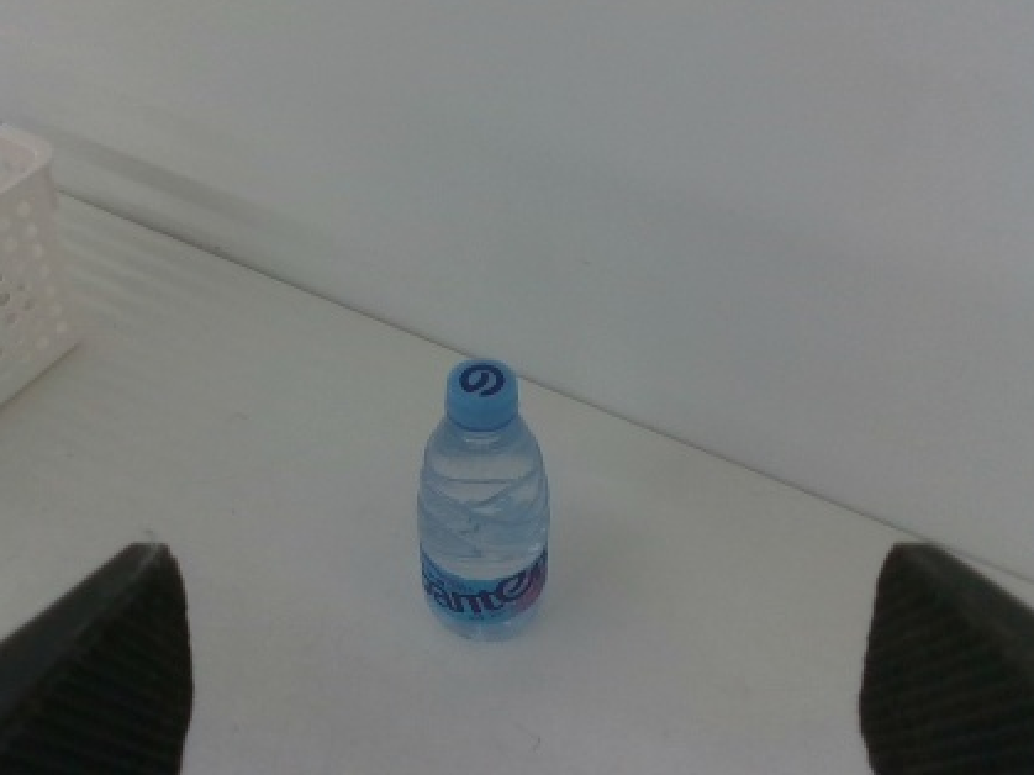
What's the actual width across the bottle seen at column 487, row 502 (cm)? 6.1 centimetres
